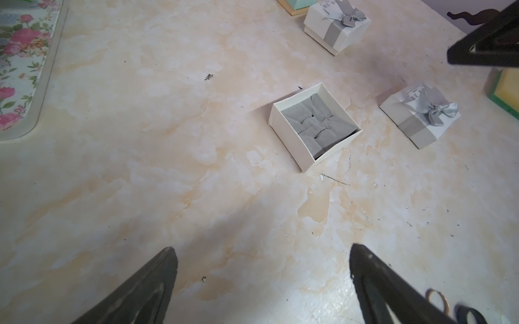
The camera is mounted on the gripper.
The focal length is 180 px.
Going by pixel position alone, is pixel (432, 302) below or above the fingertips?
Pixel (432, 302) appears below the fingertips in the 2D image.
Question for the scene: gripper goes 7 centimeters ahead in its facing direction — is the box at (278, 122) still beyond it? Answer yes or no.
Yes.
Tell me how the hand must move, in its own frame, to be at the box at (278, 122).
Move the gripper 0.019 meters to the right, 0.027 meters up and 0.133 meters forward.
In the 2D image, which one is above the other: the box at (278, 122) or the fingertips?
In the 2D image, the box at (278, 122) is above the fingertips.
